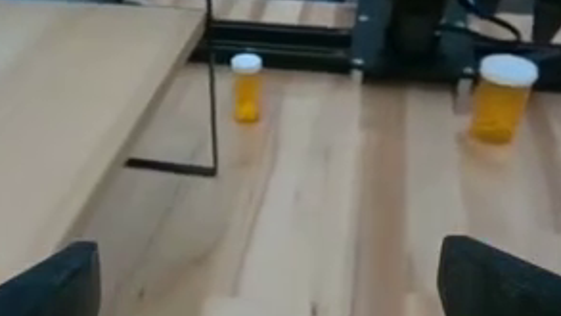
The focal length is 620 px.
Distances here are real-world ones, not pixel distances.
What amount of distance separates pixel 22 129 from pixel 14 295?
10.25 inches

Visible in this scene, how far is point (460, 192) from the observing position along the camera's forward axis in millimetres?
523

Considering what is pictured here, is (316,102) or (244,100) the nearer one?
(244,100)

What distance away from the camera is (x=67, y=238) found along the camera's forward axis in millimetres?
256

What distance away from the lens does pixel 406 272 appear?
0.45 meters

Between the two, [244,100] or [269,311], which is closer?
[269,311]

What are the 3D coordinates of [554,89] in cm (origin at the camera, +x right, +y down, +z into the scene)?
(27.3, -7.0, 65.7)

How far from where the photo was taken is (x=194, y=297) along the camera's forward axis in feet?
1.37

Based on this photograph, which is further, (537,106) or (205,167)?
(537,106)

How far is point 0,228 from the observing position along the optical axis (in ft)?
0.83

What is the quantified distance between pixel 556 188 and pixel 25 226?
16.93 inches

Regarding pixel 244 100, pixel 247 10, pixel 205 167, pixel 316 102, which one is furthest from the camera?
pixel 247 10

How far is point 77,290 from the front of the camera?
0.09 meters

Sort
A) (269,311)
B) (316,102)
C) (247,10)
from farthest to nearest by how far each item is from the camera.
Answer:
(247,10), (316,102), (269,311)

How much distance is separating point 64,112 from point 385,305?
24.3 cm

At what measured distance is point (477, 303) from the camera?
0.315 feet

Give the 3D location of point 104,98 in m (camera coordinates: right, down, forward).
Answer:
(-0.100, -0.034, 0.343)

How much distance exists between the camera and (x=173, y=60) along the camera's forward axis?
382mm

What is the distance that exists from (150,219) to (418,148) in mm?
247

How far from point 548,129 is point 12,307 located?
0.60 m

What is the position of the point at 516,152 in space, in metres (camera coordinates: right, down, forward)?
(0.205, -0.005, 0.571)

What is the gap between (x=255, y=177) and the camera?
0.53m

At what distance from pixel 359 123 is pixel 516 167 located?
14.1cm
